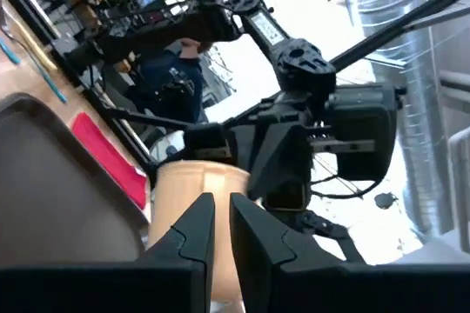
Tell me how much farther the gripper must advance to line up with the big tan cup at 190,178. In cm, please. approx. 7.3 centimetres
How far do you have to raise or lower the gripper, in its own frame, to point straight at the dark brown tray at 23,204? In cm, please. 10.4 centimetres down
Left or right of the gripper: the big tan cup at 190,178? left
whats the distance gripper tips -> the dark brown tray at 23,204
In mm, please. approx. 301 millimetres
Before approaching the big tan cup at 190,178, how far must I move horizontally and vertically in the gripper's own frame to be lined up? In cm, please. 1.6 centimetres left / 2.0 centimetres down
